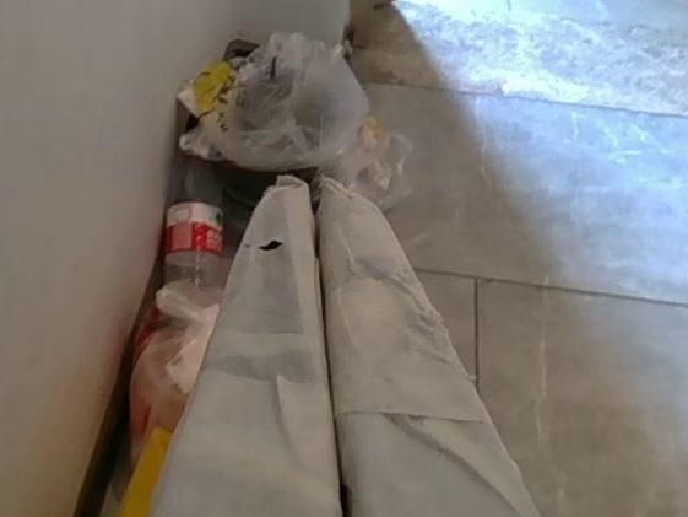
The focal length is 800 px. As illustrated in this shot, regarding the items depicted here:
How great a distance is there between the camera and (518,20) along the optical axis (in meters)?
1.43

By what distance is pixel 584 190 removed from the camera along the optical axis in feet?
3.75

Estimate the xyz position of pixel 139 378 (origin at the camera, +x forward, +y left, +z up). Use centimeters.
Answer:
(74.2, 19.7, -11.5)

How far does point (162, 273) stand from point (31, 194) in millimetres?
455

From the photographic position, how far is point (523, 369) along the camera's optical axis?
0.93 metres

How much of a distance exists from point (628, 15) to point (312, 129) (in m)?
0.83

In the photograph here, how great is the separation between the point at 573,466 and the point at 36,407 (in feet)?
1.81

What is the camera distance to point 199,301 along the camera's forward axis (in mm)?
765

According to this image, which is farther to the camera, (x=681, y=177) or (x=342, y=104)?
(x=681, y=177)

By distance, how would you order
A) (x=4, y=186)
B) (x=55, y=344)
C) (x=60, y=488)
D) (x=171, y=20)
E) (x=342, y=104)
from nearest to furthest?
(x=4, y=186) < (x=55, y=344) < (x=60, y=488) < (x=171, y=20) < (x=342, y=104)

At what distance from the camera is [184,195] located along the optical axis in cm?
93.2

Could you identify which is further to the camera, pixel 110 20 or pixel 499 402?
pixel 499 402

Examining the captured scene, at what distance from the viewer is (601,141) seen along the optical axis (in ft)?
3.99

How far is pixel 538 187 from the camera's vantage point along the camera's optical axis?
113.8cm

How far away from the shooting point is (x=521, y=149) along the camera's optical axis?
3.910 ft

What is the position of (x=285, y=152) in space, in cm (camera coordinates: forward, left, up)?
(85.3, 6.7, 11.3)

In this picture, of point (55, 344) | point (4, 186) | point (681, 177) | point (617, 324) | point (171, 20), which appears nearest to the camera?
point (4, 186)

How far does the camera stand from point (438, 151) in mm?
1171

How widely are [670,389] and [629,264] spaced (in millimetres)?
184

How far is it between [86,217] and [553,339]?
57.3 centimetres

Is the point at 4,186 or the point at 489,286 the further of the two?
the point at 489,286

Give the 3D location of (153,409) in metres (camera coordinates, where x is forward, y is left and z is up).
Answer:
(0.710, 0.175, -0.137)

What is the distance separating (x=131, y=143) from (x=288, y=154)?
0.600ft
